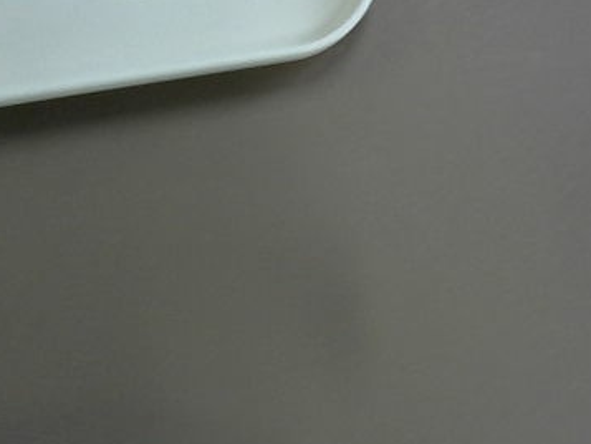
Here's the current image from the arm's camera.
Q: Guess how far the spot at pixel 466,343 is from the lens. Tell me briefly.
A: The spot at pixel 466,343 sits about 25.6cm away.
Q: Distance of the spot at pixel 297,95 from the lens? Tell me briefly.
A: The spot at pixel 297,95 sits about 26.8cm away.
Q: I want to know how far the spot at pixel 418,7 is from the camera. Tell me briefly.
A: The depth is 27.1cm.
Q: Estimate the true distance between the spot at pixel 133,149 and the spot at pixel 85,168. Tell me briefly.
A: The distance is about 1.7cm.
